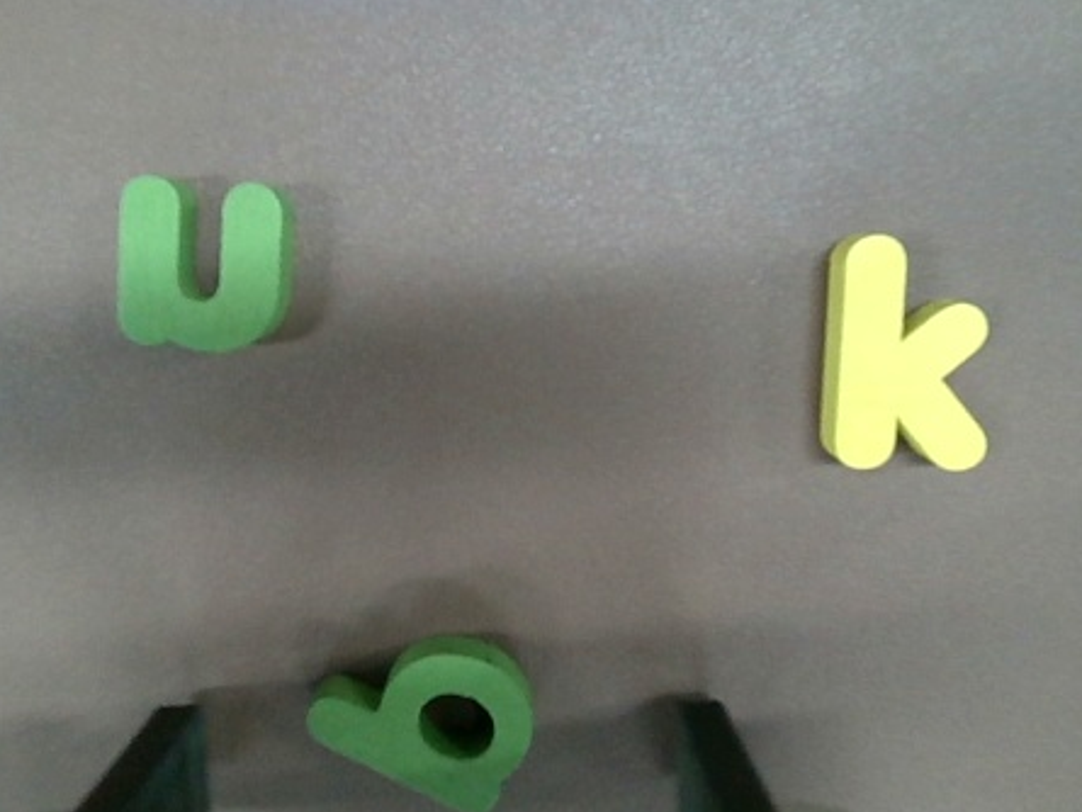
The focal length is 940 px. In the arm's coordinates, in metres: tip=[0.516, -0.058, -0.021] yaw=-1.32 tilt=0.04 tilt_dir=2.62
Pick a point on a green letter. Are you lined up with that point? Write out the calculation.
Green letter: at (426, 720)
Where the gripper would land: (441, 730)
Gap right in the picture ≈ 0.000 m
Gap up in the picture ≈ 0.010 m
Picture right, in the arm's axes = (cos(yaw), sin(yaw)) = (cos(-1.32), sin(-1.32)) = (0.248, -0.969)
Picture up, in the arm's axes = (-sin(yaw), cos(yaw)) = (0.969, 0.248)
Move = gap right · picture right + gap up · picture up = 0.000 · (0.248, -0.969) + 0.010 · (0.969, 0.248) = (0.010, 0.002) m
New position = tip + move = (0.516, -0.058) + (0.010, 0.002) = (0.526, -0.056) m
Length of the move = √(0.010² + 0.002²) = 0.010 m
Lined up (within 0.02 m)? 0.010 < 0.02, so yes
